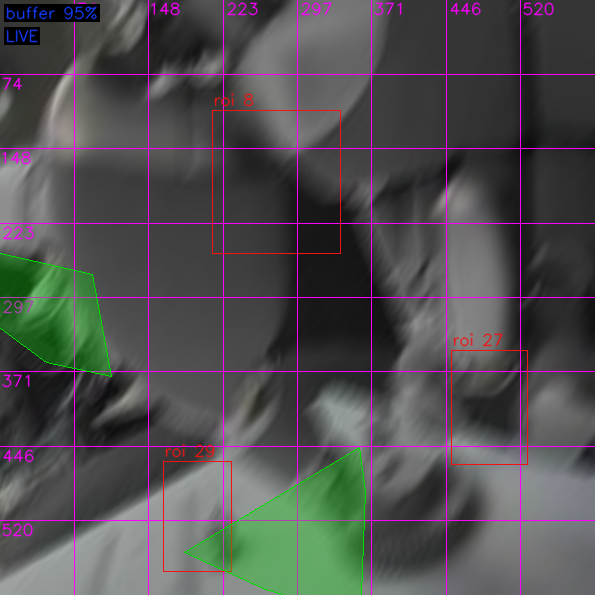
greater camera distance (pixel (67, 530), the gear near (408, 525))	pixel (67, 530)
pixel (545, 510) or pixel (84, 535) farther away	pixel (84, 535)
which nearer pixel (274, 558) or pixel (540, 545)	pixel (540, 545)
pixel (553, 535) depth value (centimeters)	8.0
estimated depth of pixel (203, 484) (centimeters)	24.9
